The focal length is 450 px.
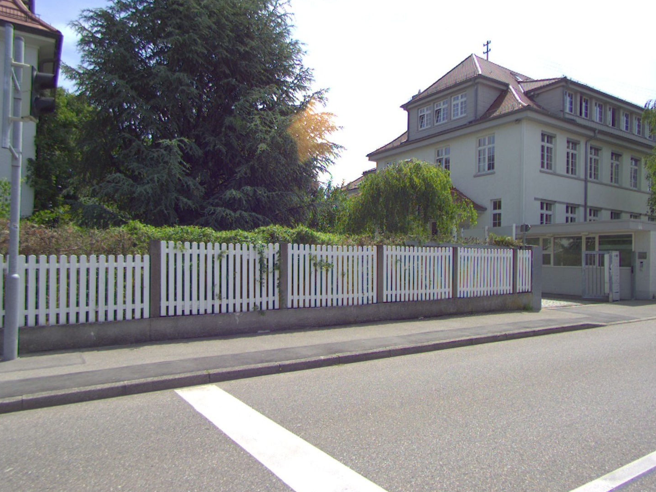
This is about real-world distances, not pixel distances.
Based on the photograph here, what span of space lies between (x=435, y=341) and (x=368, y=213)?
6.12 meters

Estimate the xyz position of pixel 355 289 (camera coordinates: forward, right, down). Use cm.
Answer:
(967, 57, 90)

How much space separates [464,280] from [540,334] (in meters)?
2.78

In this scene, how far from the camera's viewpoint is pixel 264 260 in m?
8.55

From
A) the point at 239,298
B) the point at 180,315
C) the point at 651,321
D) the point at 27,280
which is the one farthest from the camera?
the point at 651,321

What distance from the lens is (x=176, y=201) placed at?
12431 millimetres

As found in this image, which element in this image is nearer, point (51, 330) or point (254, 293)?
point (51, 330)

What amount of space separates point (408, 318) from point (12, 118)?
26.3 ft

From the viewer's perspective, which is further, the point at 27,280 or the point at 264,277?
the point at 264,277

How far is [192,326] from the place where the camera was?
7.51 m

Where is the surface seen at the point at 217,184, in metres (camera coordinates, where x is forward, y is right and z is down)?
(14.70, -3.71, -1.96)

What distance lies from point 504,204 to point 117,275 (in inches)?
830

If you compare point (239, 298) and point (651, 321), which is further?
point (651, 321)

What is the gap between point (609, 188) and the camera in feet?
93.0

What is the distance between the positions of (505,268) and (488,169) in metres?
13.2

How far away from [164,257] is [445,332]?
208 inches

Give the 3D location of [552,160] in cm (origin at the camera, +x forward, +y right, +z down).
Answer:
(2488, 1180, -436)

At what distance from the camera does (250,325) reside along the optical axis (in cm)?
808

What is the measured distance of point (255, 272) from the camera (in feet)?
27.2

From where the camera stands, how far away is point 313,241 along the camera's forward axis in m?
10.4

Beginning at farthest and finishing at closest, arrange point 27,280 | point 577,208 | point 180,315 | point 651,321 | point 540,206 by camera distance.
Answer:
point 577,208 → point 540,206 → point 651,321 → point 180,315 → point 27,280

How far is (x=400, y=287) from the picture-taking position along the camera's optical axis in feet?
34.2

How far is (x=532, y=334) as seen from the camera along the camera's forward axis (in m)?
9.06
